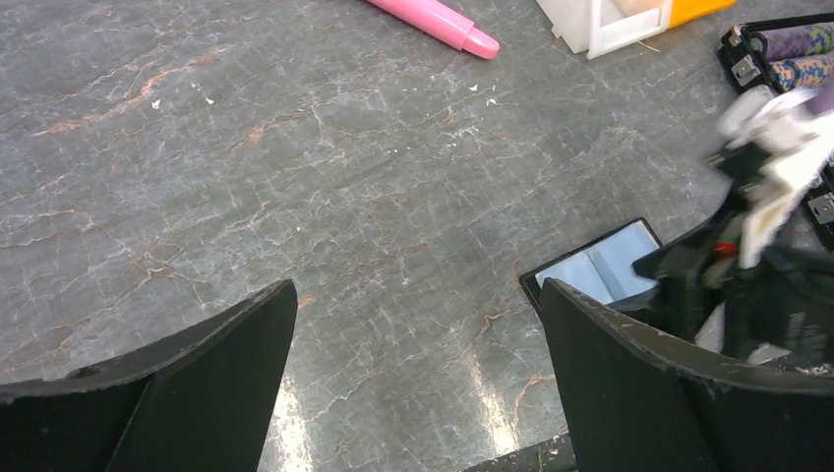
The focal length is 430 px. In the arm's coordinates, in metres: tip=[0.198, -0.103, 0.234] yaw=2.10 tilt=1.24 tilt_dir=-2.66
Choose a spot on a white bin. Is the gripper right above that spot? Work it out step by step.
White bin: at (606, 31)
Where the gripper would land: (383, 351)
Offset right in the image ≈ 0.227 m
Offset up in the image ≈ 0.331 m
Image right, in the arm's axes = (cos(yaw), sin(yaw)) = (cos(2.10), sin(2.10)) = (-0.505, 0.863)
Image up, in the arm's axes = (-sin(yaw), cos(yaw)) = (-0.863, -0.505)
Move = offset right × image right + offset up × image up = 0.227 × (-0.505, 0.863) + 0.331 × (-0.863, -0.505) = (-0.400, 0.029) m
New position = tip + move = (0.198, -0.103) + (-0.400, 0.029) = (-0.202, -0.074) m
Distance to move = √((-0.400)² + 0.029²) = 0.401 m
Lined up (within 0.02 m)? 0.401 ≥ 0.02, so no
